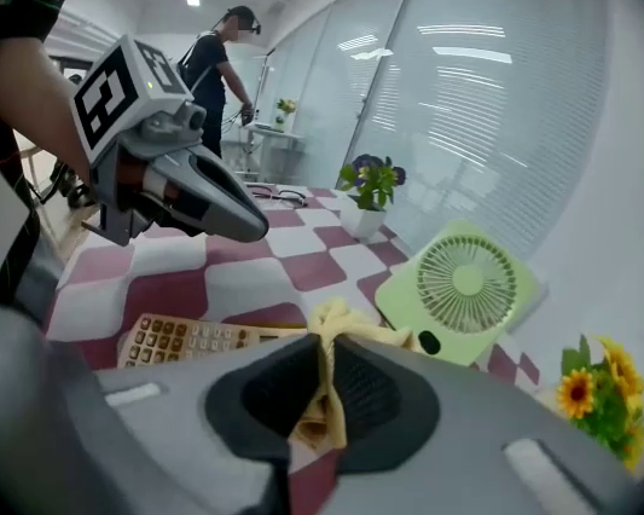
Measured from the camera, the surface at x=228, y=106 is 249.7 cm away.
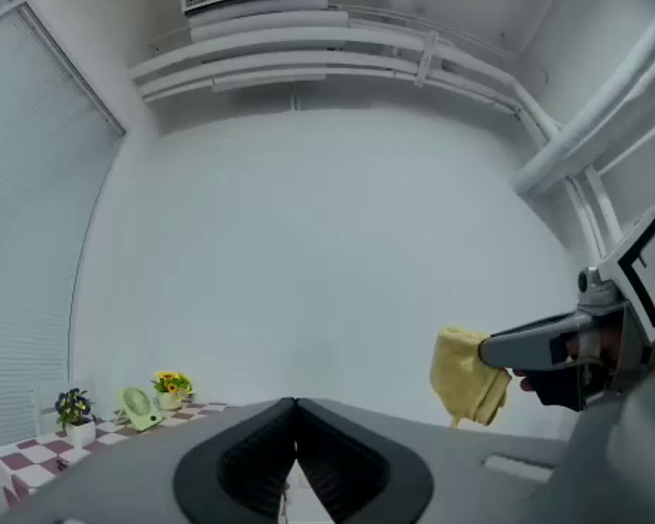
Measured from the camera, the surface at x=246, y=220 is 110.9 cm away.
